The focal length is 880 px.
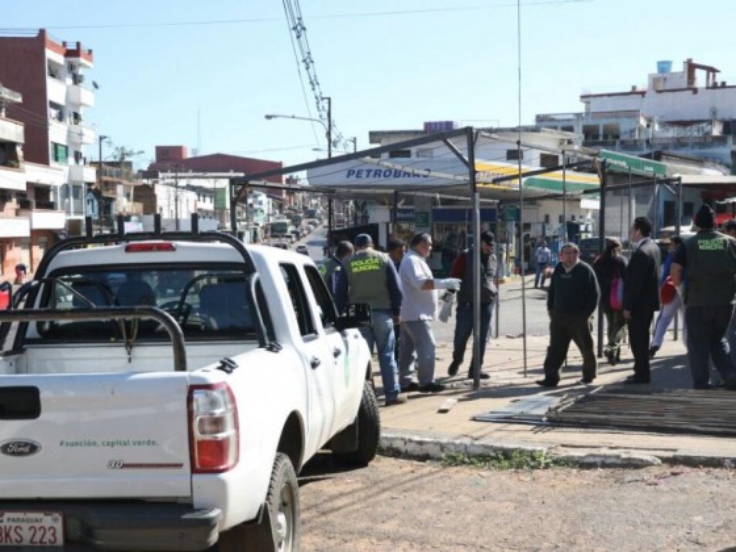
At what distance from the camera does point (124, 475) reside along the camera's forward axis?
12.6ft

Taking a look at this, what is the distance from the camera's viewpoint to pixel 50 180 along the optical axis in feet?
190

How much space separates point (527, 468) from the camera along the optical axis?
22.0 feet

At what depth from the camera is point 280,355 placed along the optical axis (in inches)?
191

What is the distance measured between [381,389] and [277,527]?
5.93 metres

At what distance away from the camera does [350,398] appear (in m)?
6.49

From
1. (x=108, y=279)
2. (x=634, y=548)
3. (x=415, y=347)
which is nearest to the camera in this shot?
(x=634, y=548)

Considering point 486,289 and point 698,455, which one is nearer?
point 698,455

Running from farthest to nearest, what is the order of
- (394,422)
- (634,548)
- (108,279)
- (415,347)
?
(415,347), (394,422), (108,279), (634,548)

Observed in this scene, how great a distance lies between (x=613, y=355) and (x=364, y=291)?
411 centimetres

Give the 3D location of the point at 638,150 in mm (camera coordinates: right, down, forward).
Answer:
(19002, -8835, 61336)

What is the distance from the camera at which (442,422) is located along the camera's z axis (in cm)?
813

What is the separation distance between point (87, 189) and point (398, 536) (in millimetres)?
64784

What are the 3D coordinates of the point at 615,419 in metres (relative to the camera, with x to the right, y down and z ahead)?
(2.16, 1.26, 7.63)

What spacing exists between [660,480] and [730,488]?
48 centimetres

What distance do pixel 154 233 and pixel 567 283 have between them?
5.31 metres

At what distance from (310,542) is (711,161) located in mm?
57404

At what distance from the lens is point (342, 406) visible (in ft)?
20.4

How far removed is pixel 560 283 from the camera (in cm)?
970

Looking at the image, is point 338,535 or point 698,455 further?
point 698,455

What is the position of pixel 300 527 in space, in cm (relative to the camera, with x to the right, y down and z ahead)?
(-39, 145, 512)

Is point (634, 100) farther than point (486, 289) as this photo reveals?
Yes

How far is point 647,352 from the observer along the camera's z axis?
31.3 ft
